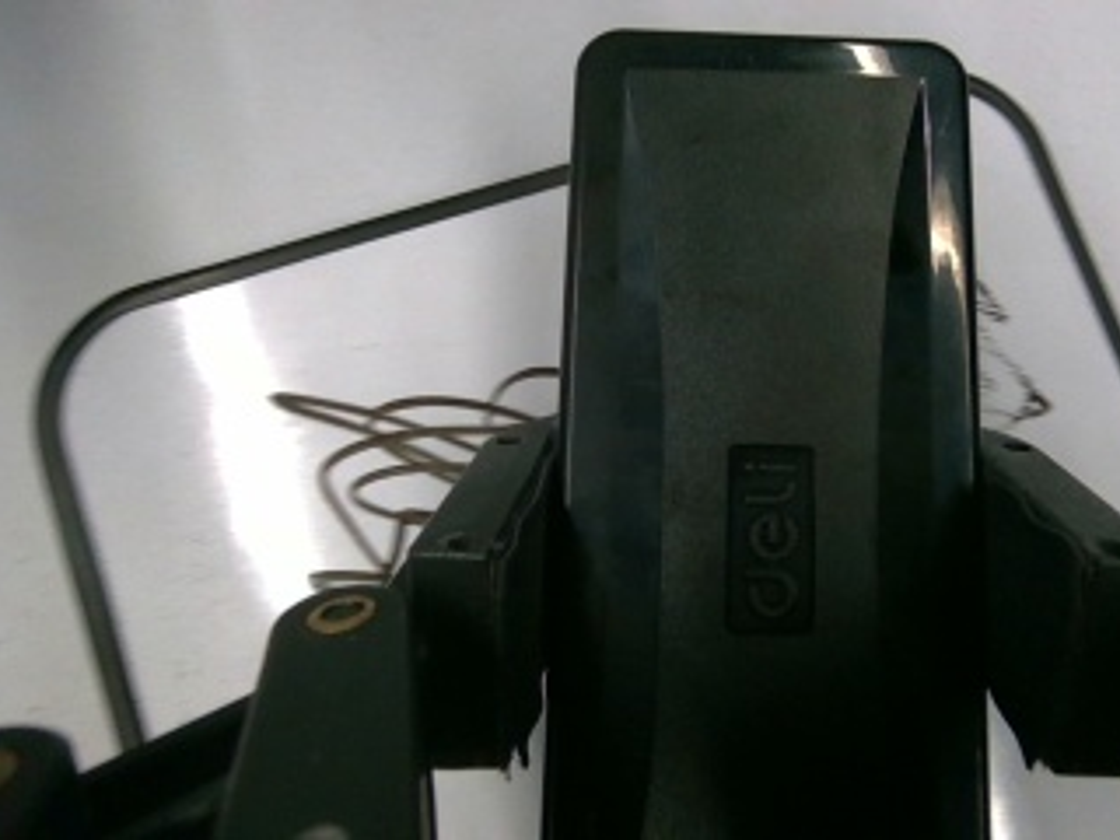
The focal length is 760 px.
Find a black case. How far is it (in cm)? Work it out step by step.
Location: (764, 680)
Edge pixels: (565, 435), (974, 435)
Apparent size = 974 − 565 = 409 px
True size ≈ 4.3 cm
Depth = focal length × true size / apparent size = 760 × 4.3 / 409 = 8.0 cm
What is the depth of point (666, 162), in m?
0.082
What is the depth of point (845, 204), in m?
0.082
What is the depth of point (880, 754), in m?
0.075
